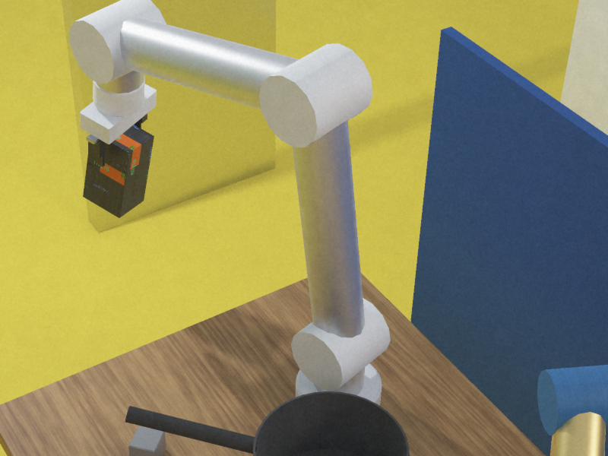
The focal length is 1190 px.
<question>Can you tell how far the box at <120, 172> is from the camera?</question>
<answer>1.82 m.</answer>
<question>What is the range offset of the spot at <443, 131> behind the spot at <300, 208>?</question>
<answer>0.37 m.</answer>
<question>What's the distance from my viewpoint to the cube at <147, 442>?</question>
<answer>1.62 m.</answer>
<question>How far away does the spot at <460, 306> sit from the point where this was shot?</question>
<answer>2.03 m.</answer>
